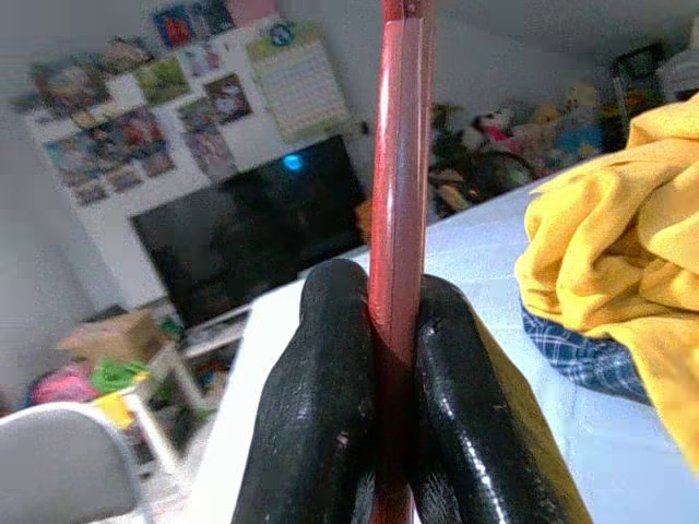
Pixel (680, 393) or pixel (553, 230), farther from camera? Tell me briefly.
My answer is pixel (553, 230).
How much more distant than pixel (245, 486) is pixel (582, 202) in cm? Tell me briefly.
Estimated 22.2 centimeters.
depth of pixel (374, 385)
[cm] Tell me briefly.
6.3 centimeters or so.
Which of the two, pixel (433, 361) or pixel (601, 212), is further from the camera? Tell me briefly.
Probably pixel (601, 212).
